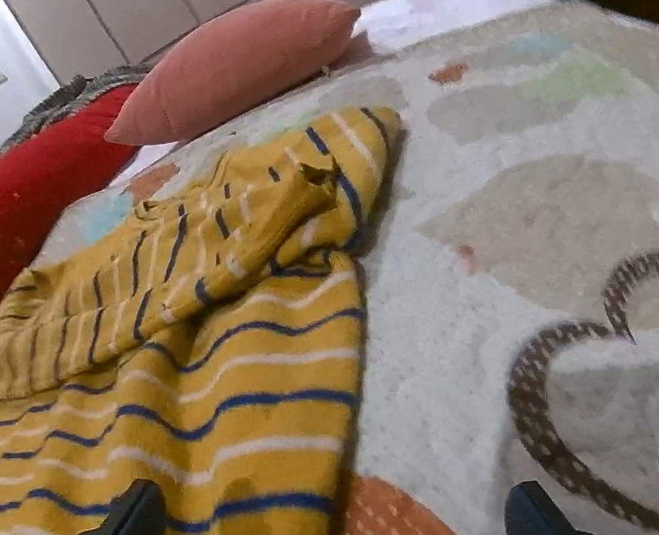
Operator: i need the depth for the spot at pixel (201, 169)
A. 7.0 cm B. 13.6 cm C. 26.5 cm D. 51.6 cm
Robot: D
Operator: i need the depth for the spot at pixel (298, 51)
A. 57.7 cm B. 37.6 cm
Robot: A
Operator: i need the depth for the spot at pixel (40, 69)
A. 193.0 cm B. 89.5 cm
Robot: A
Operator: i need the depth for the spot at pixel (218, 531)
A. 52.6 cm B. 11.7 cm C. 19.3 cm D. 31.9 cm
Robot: B
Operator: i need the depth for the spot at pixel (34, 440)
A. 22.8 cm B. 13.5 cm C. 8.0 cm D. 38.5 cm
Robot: A
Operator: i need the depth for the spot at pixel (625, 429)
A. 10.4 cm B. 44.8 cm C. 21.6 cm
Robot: A
